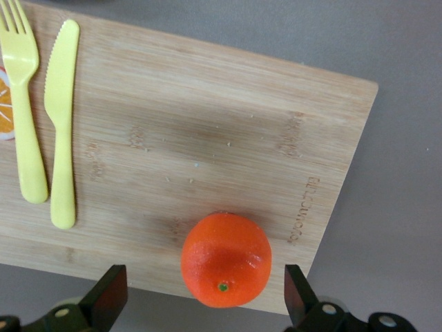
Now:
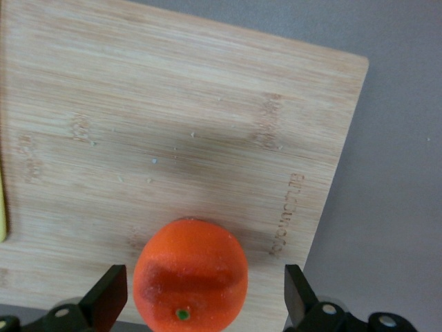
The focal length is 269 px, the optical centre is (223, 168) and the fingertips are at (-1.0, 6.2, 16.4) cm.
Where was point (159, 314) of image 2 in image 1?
[203, 287]
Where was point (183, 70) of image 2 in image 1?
[223, 92]
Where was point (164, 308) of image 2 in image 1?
[208, 282]
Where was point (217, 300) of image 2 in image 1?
[249, 277]
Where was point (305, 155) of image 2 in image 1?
[321, 162]
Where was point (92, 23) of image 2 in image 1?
[150, 53]
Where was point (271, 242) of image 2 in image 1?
[290, 232]
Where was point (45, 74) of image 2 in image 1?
[110, 94]
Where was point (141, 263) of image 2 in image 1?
[187, 247]
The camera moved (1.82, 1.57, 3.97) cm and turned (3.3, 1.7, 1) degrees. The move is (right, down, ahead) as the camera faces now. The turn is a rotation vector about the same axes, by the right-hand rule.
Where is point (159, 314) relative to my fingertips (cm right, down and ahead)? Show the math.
Match in image 1: (203, 287)
Lens distortion: small
With the camera's turn undone = (203, 287) rotated by (-3.3, -1.7, -1) degrees = (197, 307)
Shift in x = 197 - 159 = 38 px
Pixels from centre = 197 - 223 = -26 px
Depth = (focal length * move right - pixels from centre * move ahead) / shift = (269 * 1.82 - (-26) * 3.97) / 38 = (489.58 - (-103.22)) / 38 = 592.8 / 38 = 15.6 cm
Right of the camera = (x - centre x) * depth / focal length = (159 - 223) * 15.6 / 269 = -3.7 cm
Down from the camera = (y - centre y) * depth / focal length = (314 - 168) * 15.6 / 269 = 8.5 cm
Offset = (right, down, depth) - fingertips = (-3.7, 8.5, 15.6) - (-1.0, 6.2, 16.4) = (-2.7, 2.3, -0.8) cm
Is that point where the fingertips would close? no
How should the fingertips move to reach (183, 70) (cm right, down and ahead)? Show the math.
Match in image 1: (223, 92)
Lens distortion: small
With the camera's turn undone = (223, 92) rotated by (-3.3, -1.7, -1) degrees = (214, 109)
Shift in y = 109 - 70 = 39 px
Pixels from centre = 109 - 168 = -59 px
Depth = (focal length * move down - pixels from centre * move ahead) / shift = (269 * 1.57 - (-59) * 3.97) / 39 = (422.33 - (-234.23)) / 39 = 656.56 / 39 = 16.8 cm
Right of the camera = (x - centre x) * depth / focal length = (183 - 223) * 16.8 / 269 = -2.5 cm
Down from the camera = (y - centre y) * depth / focal length = (70 - 168) * 16.8 / 269 = -6.1 cm
Offset = (right, down, depth) - fingertips = (-2.5, -6.1, 16.8) - (-1.0, 6.2, 16.4) = (-1.5, -12.3, 0.4) cm
Is that point where the fingertips would close? no
